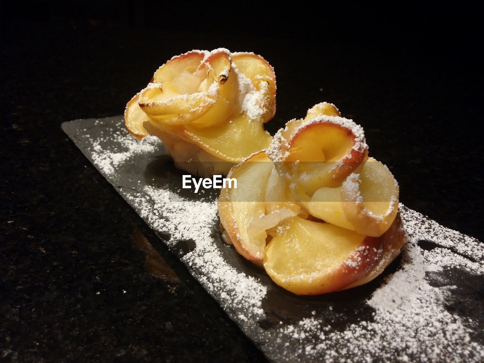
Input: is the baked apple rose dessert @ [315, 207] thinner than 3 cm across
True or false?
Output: False.
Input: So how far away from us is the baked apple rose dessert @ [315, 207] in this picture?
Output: About 24.9 cm.
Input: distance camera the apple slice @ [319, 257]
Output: About 24.3 cm.
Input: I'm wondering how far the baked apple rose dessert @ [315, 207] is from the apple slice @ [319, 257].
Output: About 2.0 cm.
